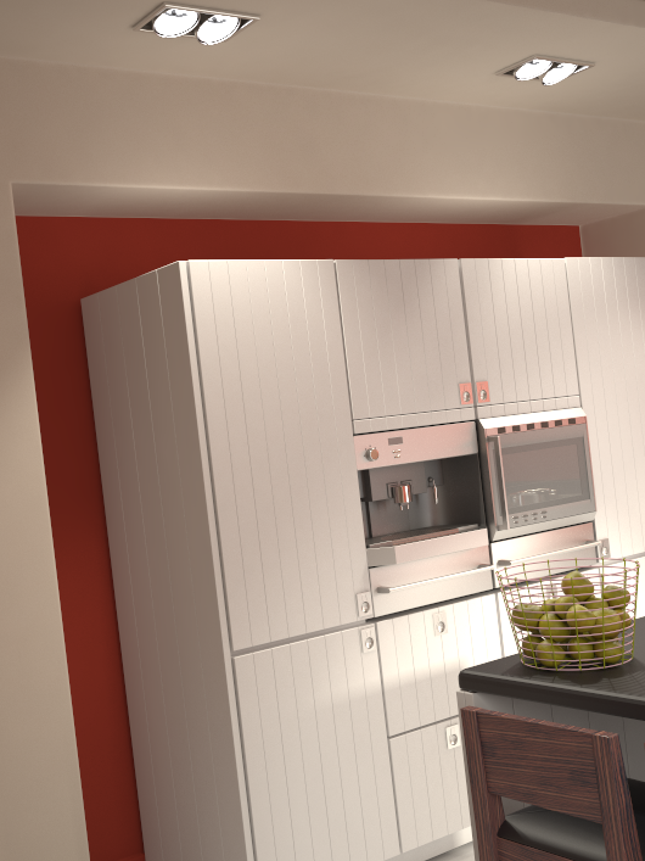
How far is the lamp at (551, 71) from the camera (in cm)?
429.5
